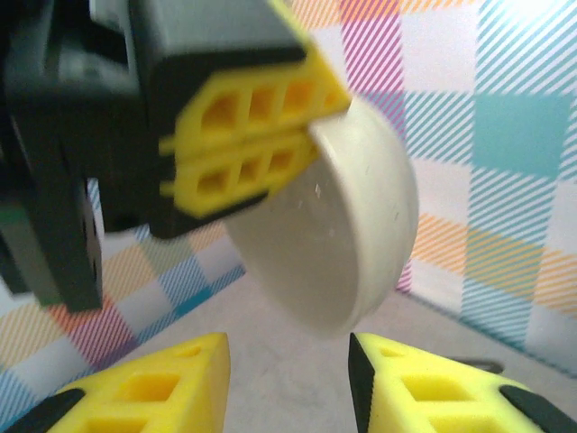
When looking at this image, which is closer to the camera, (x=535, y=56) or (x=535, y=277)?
(x=535, y=56)

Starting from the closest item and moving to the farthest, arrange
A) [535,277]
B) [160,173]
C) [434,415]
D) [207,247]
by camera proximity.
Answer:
[434,415], [160,173], [535,277], [207,247]

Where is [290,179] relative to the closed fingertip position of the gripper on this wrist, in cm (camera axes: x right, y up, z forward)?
(0.1, 4.8, 2.4)

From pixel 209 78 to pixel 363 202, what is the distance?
0.187ft

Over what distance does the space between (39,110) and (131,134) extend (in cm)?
1.5

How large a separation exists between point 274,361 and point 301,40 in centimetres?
54.2

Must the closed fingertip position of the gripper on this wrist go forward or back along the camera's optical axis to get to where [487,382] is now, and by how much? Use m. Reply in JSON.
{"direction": "back", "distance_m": 0.029}

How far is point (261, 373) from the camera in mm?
538

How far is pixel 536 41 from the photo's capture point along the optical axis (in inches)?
12.63

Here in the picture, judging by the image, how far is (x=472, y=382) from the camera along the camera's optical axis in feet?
0.210

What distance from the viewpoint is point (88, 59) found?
62mm

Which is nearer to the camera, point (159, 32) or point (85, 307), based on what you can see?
point (159, 32)

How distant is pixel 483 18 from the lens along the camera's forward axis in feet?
1.122

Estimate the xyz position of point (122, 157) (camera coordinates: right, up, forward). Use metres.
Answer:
(-0.031, 0.012, 0.068)

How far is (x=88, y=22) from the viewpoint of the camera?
0.078 meters

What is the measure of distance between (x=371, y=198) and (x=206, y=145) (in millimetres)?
52

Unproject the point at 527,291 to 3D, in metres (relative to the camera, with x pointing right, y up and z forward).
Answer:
(0.311, -0.095, 0.449)

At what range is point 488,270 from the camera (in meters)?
0.479

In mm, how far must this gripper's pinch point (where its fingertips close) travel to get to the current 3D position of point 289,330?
528

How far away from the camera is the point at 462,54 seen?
0.371 m

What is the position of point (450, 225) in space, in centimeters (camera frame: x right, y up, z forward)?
(23.1, -1.1, 49.0)

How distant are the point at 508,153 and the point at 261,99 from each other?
1.294ft

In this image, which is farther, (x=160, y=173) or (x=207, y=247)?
(x=207, y=247)

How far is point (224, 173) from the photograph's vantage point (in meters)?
0.096

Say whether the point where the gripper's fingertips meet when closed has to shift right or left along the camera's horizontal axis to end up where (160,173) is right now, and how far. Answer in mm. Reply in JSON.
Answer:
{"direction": "left", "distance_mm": 29}

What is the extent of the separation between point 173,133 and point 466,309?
0.576 metres

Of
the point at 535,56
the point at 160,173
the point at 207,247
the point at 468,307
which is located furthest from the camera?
the point at 207,247
